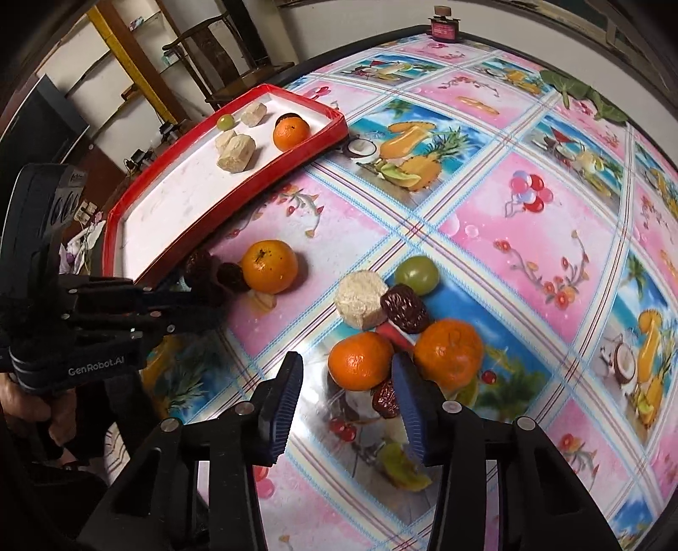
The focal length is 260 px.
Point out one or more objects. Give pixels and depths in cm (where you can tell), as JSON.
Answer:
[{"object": "pale cake", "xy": [359, 303], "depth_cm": 13.9}, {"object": "date", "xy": [385, 403], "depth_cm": 12.4}, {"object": "tray", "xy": [237, 187]}, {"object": "green grape", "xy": [415, 274], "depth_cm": 14.1}]

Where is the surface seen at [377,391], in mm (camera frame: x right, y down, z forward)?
(17, 52, 129)

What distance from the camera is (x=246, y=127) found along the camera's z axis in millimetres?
271

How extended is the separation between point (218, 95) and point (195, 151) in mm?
1335

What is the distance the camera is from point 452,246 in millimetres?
162

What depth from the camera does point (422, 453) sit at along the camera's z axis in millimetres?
62

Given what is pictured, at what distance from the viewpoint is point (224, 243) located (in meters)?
0.206

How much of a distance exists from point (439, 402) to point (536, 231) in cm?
15.6

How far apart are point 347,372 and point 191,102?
2.211 meters

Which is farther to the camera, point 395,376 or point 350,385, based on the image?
point 350,385

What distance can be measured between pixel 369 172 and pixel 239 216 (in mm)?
120

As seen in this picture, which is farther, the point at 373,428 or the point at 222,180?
the point at 222,180

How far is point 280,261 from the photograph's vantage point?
0.155 m

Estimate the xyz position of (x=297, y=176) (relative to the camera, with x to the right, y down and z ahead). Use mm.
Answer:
(-43, -103, 216)

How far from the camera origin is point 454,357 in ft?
0.365

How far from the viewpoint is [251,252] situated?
0.516ft

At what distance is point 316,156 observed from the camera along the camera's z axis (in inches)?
8.73

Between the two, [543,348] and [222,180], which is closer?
[543,348]
